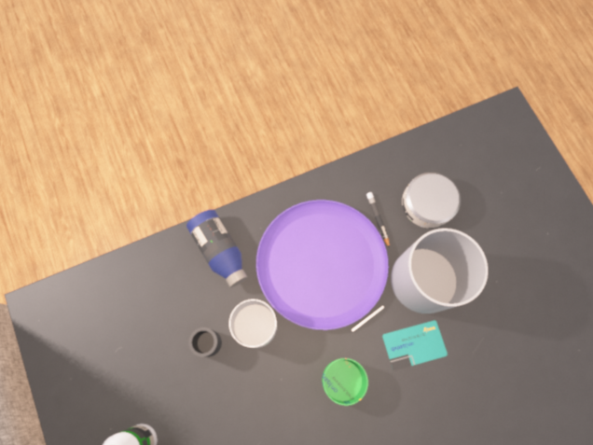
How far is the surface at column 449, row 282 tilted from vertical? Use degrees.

90

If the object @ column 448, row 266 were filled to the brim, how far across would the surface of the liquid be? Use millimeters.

99

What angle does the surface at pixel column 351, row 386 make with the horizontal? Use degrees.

0

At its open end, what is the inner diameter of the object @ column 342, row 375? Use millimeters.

60

